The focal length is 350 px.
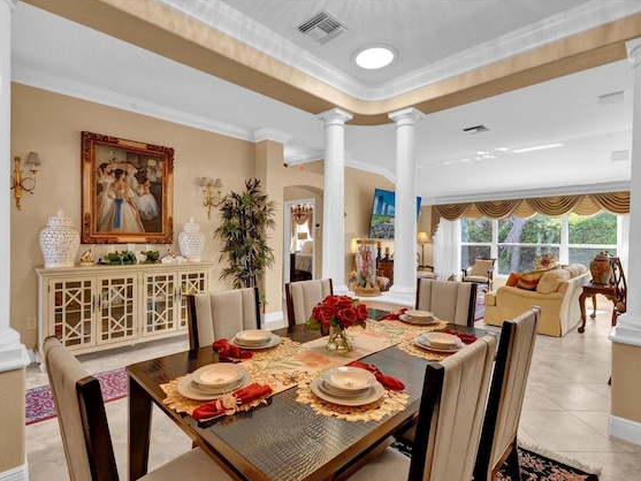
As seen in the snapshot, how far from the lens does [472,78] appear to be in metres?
2.82

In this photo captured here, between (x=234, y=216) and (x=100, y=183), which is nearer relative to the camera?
(x=100, y=183)

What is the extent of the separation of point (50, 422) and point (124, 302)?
1351 millimetres

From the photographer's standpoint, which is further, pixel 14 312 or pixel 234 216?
pixel 234 216

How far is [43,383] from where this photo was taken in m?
2.84

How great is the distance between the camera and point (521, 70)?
8.40 feet

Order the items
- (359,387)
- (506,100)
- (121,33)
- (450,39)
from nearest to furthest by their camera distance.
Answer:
1. (359,387)
2. (121,33)
3. (450,39)
4. (506,100)

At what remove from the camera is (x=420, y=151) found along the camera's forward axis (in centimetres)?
578

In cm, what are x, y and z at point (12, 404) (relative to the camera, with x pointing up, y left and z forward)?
(-82, 155, 170)

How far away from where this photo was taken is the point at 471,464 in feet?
3.69

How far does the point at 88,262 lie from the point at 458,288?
137 inches

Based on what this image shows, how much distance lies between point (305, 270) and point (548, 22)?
6.01 m

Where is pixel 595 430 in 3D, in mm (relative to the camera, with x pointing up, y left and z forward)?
(-1279, -1844, 2394)

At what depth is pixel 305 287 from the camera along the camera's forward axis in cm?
257

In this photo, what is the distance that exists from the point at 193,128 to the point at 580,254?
8.84 m

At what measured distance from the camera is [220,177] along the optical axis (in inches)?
184

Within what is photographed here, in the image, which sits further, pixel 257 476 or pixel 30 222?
pixel 30 222

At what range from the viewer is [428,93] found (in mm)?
3103

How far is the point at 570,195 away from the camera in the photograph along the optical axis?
317 inches

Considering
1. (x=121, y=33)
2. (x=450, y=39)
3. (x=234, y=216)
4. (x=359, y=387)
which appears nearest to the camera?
(x=359, y=387)

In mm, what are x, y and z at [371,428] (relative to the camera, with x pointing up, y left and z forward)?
(-556, -148, 1034)

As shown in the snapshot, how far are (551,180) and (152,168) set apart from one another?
7712 mm

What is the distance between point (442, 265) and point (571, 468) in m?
8.59
